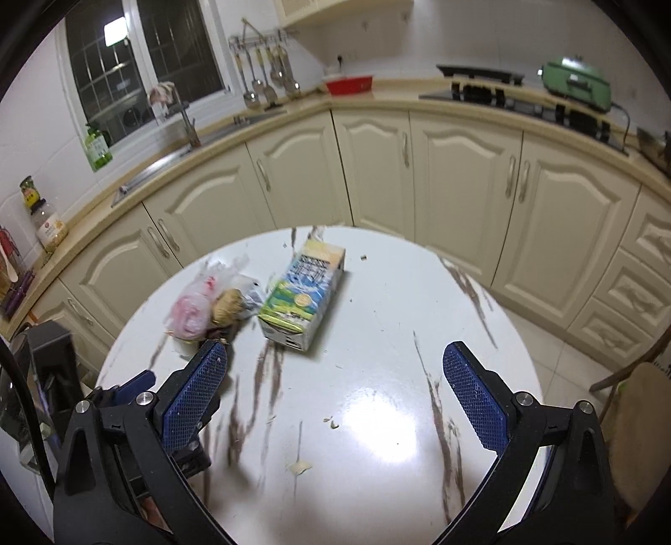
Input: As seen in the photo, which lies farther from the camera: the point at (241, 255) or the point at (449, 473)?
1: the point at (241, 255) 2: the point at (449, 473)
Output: 1: the point at (241, 255)
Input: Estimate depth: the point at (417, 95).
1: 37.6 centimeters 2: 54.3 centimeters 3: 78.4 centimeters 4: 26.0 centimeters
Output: 3: 78.4 centimeters
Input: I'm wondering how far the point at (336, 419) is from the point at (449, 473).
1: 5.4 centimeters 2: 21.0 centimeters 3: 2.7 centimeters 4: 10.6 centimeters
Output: 4: 10.6 centimeters
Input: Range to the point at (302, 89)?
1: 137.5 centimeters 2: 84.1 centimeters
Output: 1: 137.5 centimeters
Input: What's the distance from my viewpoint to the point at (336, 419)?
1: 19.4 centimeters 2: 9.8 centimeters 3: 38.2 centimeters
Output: 1: 19.4 centimeters
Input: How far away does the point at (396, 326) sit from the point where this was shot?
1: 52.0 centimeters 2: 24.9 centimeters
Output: 2: 24.9 centimeters
